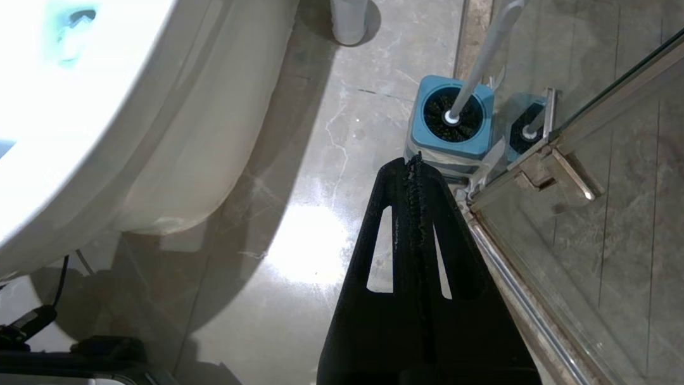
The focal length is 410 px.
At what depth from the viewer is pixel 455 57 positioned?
0.741 meters

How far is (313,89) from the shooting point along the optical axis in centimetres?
72.4

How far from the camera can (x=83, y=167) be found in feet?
0.884

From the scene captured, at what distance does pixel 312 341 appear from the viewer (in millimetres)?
627

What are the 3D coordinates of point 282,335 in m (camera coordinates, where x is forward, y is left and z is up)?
(0.629, 0.091, -0.218)

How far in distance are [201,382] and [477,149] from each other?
20.37 inches

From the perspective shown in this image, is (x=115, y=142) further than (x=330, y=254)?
No

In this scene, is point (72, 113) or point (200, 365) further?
point (200, 365)

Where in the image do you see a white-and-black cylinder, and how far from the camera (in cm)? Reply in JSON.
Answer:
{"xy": [349, 2], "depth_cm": 62.8}

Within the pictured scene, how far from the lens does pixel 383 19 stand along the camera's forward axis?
0.759 m

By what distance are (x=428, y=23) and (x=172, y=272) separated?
24.69 inches

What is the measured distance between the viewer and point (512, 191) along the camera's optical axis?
17.74 inches

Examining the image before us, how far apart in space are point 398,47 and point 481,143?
32.6cm

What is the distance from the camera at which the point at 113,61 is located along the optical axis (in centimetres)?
28.4

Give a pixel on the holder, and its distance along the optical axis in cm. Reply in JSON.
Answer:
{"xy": [427, 140], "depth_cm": 51.1}

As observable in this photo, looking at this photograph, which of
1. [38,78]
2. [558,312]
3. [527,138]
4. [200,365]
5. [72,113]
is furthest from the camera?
[200,365]

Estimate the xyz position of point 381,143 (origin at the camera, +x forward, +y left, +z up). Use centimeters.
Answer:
(70.3, -6.9, 8.6)

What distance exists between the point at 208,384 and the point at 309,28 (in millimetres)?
617

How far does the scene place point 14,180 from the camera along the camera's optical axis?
26.0 cm
